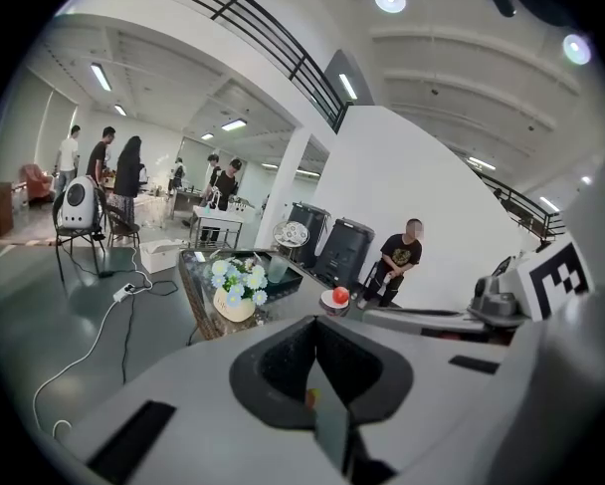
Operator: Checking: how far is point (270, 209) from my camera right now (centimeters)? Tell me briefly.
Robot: Maybe 258 centimeters.
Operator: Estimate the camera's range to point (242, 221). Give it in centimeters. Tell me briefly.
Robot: Looks like 226 centimeters.
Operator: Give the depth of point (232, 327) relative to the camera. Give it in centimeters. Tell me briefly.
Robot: Close to 36 centimeters.
